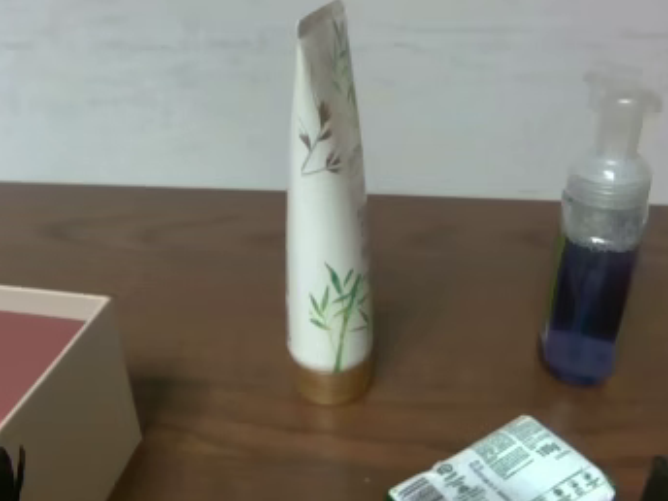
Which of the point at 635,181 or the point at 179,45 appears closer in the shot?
the point at 635,181

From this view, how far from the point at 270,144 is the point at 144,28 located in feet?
0.509

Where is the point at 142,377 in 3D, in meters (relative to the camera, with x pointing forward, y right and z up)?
(0.384, -0.118, -0.079)

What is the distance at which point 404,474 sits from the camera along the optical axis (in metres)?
0.315

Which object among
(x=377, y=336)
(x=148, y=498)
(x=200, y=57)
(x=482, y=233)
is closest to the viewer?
(x=148, y=498)

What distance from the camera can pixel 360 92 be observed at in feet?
1.914

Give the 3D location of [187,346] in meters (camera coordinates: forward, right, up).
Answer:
(0.412, -0.097, -0.064)

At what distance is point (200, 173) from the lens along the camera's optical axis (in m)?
0.642

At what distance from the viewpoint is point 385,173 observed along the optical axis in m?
0.619

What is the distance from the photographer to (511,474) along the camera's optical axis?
0.275 metres

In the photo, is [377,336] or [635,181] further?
[377,336]

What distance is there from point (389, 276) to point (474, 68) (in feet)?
0.691

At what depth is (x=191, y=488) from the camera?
30.8 cm

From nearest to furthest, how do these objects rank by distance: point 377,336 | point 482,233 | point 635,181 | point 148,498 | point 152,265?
point 148,498
point 635,181
point 377,336
point 152,265
point 482,233

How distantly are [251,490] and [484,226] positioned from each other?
340 mm

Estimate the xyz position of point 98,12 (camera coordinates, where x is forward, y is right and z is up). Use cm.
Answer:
(57.8, -21.6, 21.7)

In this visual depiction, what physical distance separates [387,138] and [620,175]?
0.297 metres

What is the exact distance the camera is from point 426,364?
393 millimetres

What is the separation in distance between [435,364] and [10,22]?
50.6cm

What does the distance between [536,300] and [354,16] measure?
0.947 feet

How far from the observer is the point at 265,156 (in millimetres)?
625

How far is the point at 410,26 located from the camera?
1.812 ft

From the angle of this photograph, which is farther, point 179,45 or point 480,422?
point 179,45
